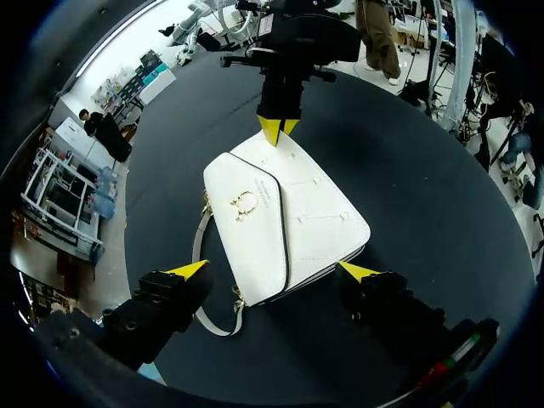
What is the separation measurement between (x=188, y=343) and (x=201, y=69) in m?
1.241

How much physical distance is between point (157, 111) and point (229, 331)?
1.003 metres

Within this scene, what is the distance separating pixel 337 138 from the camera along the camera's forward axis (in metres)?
0.262

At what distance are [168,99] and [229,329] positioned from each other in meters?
1.059

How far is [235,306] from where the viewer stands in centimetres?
20.5

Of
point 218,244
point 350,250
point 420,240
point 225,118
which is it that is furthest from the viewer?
point 225,118

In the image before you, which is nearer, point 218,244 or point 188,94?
point 218,244

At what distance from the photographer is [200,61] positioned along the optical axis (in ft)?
3.357

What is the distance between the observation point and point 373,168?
8.67 inches

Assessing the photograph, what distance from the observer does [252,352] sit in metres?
0.169

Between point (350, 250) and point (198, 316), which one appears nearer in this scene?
point (350, 250)

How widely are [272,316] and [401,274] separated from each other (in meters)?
0.161

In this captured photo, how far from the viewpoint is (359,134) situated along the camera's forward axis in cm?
25.1

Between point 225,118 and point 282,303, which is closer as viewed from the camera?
point 282,303

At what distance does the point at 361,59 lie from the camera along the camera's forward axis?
4.898 feet

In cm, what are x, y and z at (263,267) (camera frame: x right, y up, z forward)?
(-0.7, -6.1, 16.2)

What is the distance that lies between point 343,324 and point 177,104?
87.5 centimetres

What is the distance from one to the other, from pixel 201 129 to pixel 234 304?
15.96 inches

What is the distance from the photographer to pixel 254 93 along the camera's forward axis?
1.336 ft

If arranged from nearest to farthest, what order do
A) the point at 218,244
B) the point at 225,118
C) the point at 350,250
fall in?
the point at 350,250 → the point at 218,244 → the point at 225,118

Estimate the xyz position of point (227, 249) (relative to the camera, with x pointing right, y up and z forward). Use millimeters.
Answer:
(-49, -51, 190)

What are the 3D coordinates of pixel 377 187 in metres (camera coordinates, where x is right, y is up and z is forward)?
(0.140, 0.020, 0.208)

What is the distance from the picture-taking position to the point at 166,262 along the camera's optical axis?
0.899 feet
